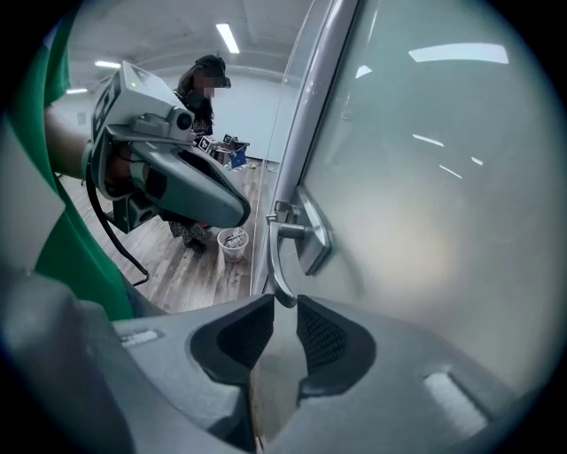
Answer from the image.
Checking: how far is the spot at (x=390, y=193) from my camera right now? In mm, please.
94 millimetres
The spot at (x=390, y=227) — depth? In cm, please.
9.2 centimetres
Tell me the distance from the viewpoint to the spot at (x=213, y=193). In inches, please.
3.3 inches
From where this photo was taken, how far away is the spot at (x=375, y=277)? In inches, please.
3.9 inches
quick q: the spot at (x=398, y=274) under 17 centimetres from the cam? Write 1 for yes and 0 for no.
1
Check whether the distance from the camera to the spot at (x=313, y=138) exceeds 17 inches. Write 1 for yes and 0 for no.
0
